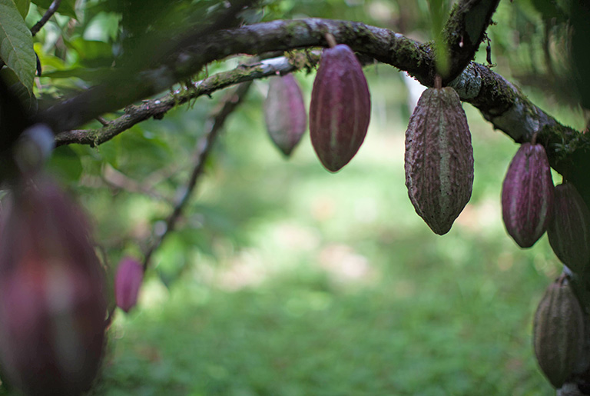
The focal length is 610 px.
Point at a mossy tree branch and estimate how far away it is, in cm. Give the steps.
Location: (363, 41)
Edge pixels: (41, 114), (586, 141)
Apparent size = sqrt((586 - 41)**2 + (141 - 114)**2) = 546 px
Real size ~ 69.9 cm
Depth = focal length * real size / apparent size = 610 * 69.9 / 546 = 78.1 cm
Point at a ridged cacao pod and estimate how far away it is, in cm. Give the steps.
Location: (439, 159)
Edge pixels: (439, 88), (440, 234)
Apparent size = sqrt((440 - 439)**2 + (234 - 88)**2) = 146 px
Real size ~ 17.7 cm
Depth = focal length * real size / apparent size = 610 * 17.7 / 146 = 74.0 cm
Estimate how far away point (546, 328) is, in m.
1.023
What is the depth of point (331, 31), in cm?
73.3
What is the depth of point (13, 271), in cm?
51.4
